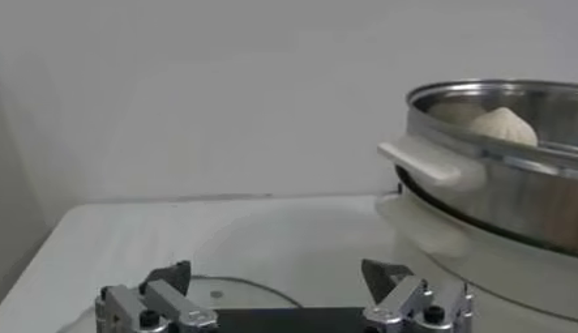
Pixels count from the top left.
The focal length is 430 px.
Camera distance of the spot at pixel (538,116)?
Approx. 0.527 m
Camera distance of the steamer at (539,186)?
Approx. 0.310 m
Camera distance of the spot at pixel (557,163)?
Approx. 0.301 m
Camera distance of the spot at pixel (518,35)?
Approx. 0.673 m
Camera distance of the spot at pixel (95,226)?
Approx. 0.608 m
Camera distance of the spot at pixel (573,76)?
Approx. 0.710 m
